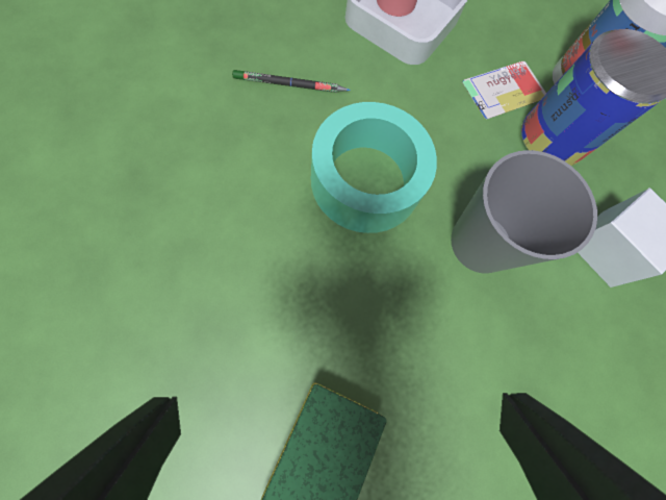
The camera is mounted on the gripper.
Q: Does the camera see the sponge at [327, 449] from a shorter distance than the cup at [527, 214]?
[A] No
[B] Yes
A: [B]
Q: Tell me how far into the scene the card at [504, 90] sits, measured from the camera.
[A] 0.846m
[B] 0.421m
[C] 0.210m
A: [B]
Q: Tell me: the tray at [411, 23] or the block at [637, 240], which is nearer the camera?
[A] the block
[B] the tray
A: [A]
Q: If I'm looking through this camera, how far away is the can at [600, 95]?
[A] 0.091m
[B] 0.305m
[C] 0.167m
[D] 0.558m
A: [B]
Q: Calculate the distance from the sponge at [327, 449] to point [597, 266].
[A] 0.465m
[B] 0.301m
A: [B]
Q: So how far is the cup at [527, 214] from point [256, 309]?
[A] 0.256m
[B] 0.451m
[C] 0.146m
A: [A]
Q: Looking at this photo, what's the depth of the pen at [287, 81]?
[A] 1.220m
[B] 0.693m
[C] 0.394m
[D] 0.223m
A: [C]
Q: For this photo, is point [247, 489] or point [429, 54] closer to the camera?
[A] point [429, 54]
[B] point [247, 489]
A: [B]
